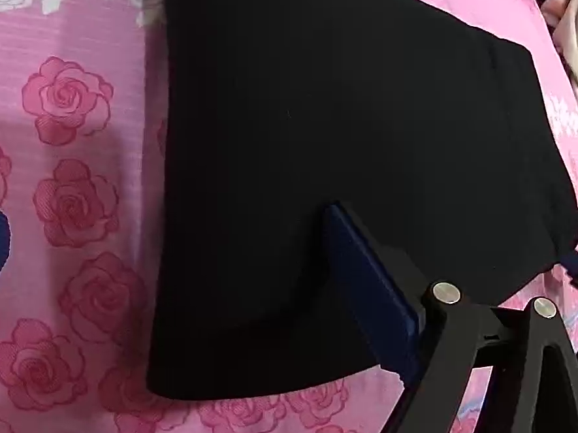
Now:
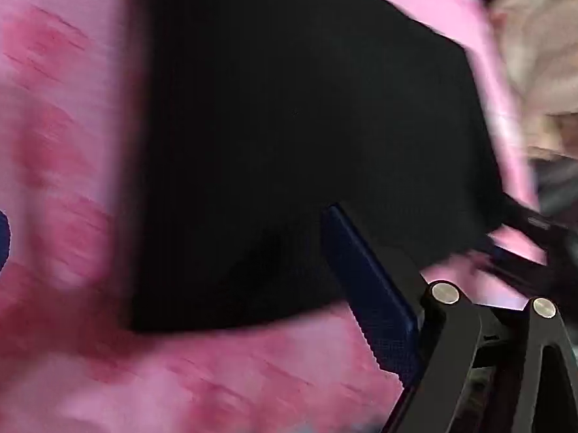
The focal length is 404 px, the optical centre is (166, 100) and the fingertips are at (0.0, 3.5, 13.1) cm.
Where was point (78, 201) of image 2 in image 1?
[104, 258]
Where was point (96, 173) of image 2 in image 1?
[122, 228]
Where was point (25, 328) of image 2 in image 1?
[52, 386]
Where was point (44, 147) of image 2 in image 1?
[67, 204]
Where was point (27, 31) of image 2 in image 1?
[47, 83]
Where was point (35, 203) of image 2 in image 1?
[62, 262]
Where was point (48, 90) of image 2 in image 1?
[69, 144]
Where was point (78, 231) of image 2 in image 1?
[106, 289]
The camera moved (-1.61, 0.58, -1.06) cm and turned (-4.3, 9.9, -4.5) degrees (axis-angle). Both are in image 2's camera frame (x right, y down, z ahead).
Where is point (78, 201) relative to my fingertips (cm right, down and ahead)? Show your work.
Match in image 1: (104, 258)
Lens distortion: small
Corrected for the turn = (104, 258) rotated by (4.3, -9.9, 4.5) degrees = (21, 222)
Parallax in x = 21 − 78 = -57 px
Pixels from centre = 21 − 166 = -145 px
Depth = (focal length × move right − pixels from centre × move ahead) ÷ parallax = (404 × (-1.61) − (-145) × (-1.06)) ÷ (-57) = (-650.44 − 153.7) ÷ (-57) = -804.14 ÷ (-57) = 14.1 cm
Right of the camera ≈ -3.2 cm
Down from the camera ≈ 3.7 cm
Offset = (right, down, depth) − fingertips = (-3.2, 3.7, 14.1) − (0.0, 3.5, 13.1) = (-3.2, 0.2, 1.0) cm
If I closed now, would that point be between the fingertips? maybe
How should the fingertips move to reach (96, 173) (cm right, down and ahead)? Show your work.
Match in image 1: (122, 228)
Lens distortion: small
Corrected for the turn = (122, 228) rotated by (4.3, -9.9, 4.5) degrees = (42, 193)
Parallax in x = 42 − 96 = -54 px
Pixels from centre = 42 − 166 = -124 px
Depth = (focal length × move right − pixels from centre × move ahead) ÷ parallax = (404 × (-1.61) − (-124) × (-1.06)) ÷ (-54) = (-650.44 − 131.44) ÷ (-54) = -781.88 ÷ (-54) = 14.5 cm
Right of the camera = (x − centre x) × depth ÷ focal length = (96 − 166) × 14.5 ÷ 404 = -2.5 cm
Down from the camera = (y − centre y) × depth ÷ focal length = (173 − 100) × 14.5 ÷ 404 = 2.6 cm
Offset = (right, down, depth) − fingertips = (-2.5, 2.6, 14.5) − (0.0, 3.5, 13.1) = (-2.5, -0.9, 1.4) cm
If I closed now, would that point be between the fingertips? no
